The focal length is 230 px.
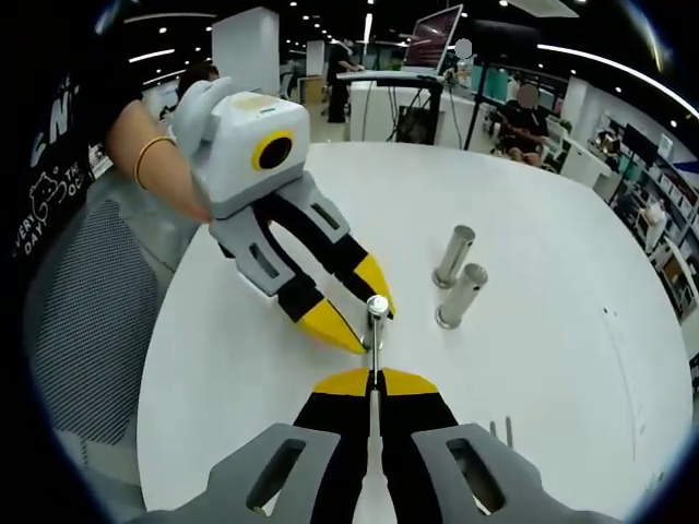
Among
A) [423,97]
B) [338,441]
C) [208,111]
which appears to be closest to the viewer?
[338,441]

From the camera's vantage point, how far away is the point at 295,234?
0.558 feet

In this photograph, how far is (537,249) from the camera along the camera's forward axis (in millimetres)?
269

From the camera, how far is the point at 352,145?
46.0cm

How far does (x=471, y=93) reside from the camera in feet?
4.118

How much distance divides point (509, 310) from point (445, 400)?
119mm

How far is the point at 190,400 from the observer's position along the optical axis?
129 mm

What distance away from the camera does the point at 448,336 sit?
18.6 cm

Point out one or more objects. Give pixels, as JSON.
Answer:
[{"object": "cotter pin", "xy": [374, 340]}]

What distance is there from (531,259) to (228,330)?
14.38 inches

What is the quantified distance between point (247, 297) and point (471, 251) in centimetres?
25.3

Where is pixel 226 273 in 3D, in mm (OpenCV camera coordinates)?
(-151, 8, 221)

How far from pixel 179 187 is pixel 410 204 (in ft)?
0.913

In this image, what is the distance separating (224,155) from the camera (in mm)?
90

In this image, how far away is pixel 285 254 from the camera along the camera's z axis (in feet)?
0.476

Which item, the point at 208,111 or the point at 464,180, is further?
the point at 464,180

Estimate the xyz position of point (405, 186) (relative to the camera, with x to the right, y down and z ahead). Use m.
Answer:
(0.066, -0.126, 0.346)

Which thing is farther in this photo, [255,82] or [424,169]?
[255,82]
